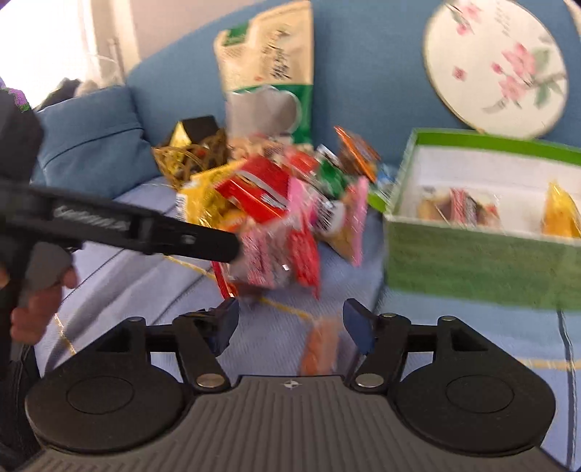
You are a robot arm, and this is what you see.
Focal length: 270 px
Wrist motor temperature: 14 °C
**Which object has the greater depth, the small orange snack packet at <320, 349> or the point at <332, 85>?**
The point at <332, 85>

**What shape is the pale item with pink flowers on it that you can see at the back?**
Round, like a disc

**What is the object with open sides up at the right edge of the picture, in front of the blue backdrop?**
An open box

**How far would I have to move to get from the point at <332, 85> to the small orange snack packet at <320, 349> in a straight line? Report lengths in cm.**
35.2 cm

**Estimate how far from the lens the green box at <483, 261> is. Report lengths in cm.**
14.5 cm

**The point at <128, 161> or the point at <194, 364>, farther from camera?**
The point at <128, 161>

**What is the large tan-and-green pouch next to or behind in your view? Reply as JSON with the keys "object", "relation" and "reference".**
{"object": "large tan-and-green pouch", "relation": "behind", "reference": "pile of colourful packets"}

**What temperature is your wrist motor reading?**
My wrist motor is reading 14 °C.

